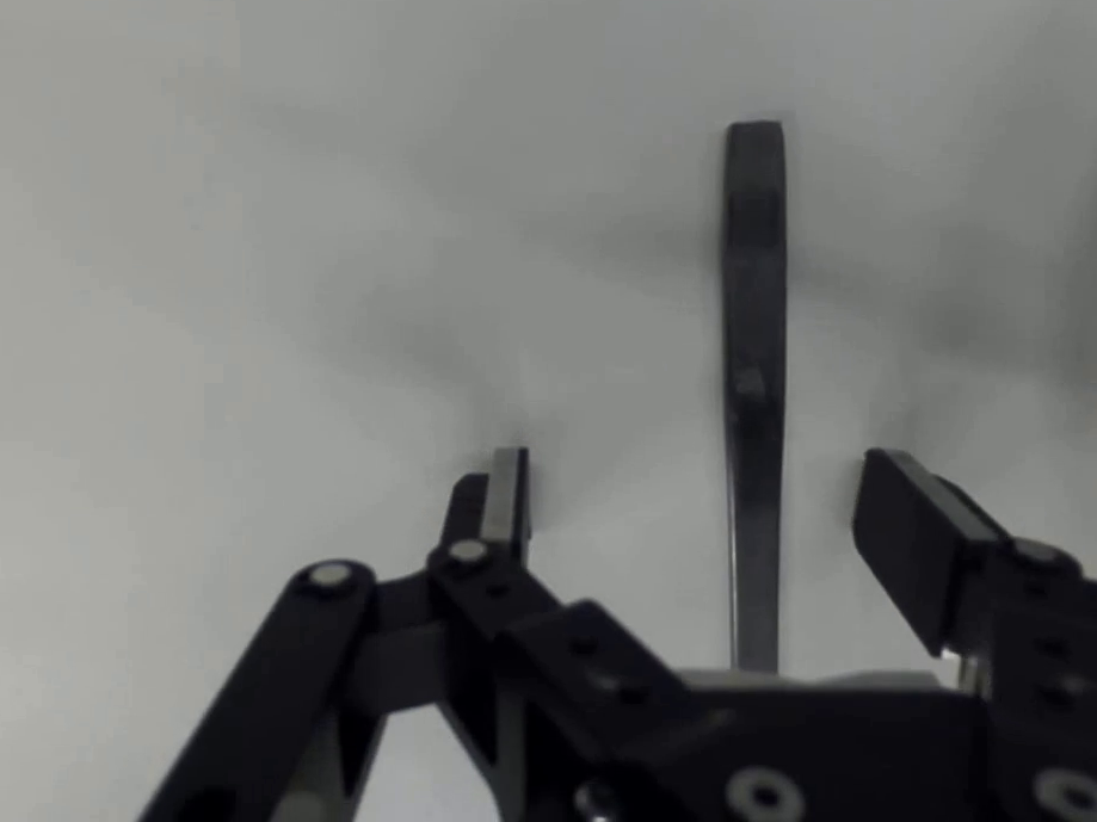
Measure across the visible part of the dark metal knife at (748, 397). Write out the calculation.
Physical size ≈ 1.2 cm
Endpoints: (723, 397), (784, 397)
Size in the image = 784 − 723 = 61 px
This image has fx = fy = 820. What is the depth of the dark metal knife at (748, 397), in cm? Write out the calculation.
Distance from the camera = focal length × physical size / size in the image = 820 × 1.2 / 61 = 16.1 cm
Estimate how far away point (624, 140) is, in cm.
15.3
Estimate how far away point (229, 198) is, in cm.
15.4
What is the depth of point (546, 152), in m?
0.153
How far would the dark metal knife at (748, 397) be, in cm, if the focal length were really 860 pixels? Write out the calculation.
Distance from the camera = focal length × physical size / size in the image = 860 × 1.2 / 61 = 16.9 cm
